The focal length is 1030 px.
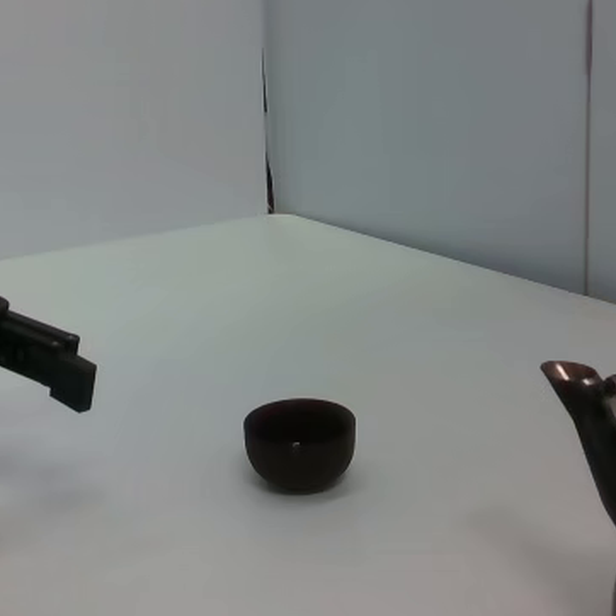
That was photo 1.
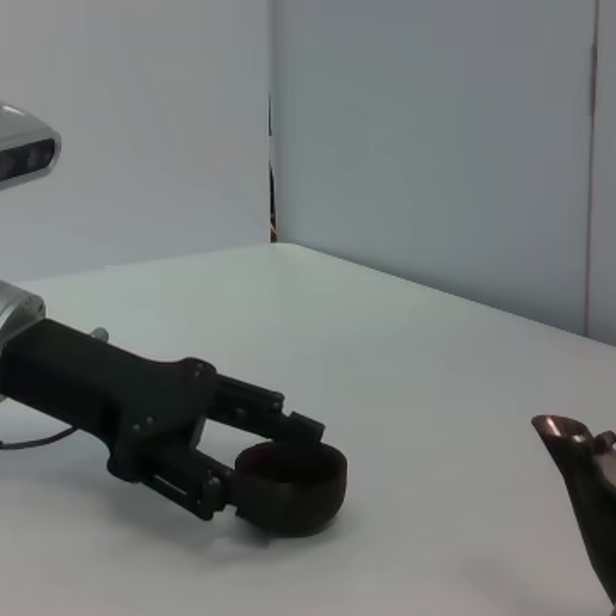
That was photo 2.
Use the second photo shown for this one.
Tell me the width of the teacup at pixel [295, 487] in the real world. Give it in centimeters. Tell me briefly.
5.0 centimetres
